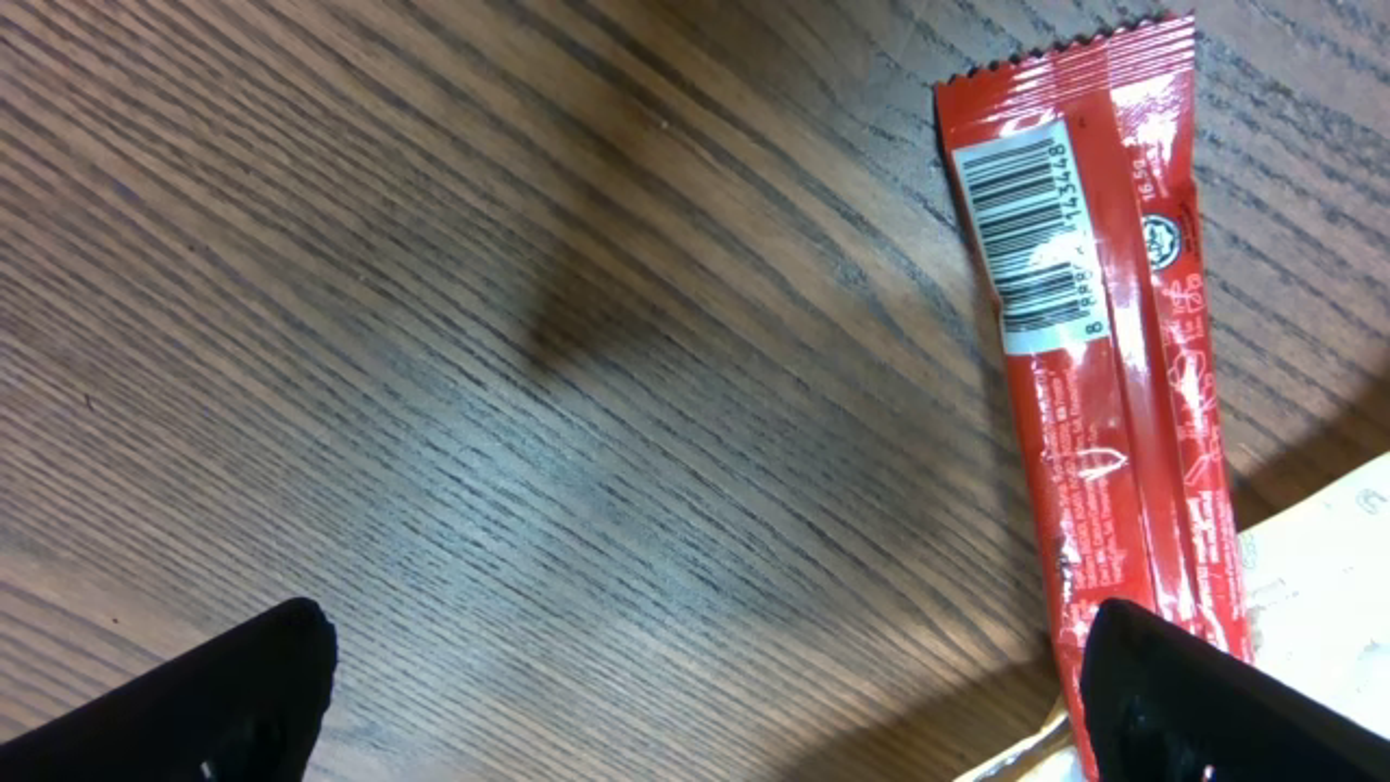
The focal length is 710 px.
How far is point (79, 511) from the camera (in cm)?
14.8
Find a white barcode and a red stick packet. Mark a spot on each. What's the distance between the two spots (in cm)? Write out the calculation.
White barcode: pixel (1021, 181), depth ≈ 10.3 cm
Red stick packet: pixel (1069, 127), depth ≈ 10.0 cm
Gap across the image ≈ 0.9 cm
Depth gap = 10.3 − 10.0 = 0.3 cm
Distance = √(gap across the image² + depth gap²) = √(0.9² + 0.3²) = 0.9 cm
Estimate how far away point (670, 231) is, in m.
0.115
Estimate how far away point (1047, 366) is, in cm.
11.0
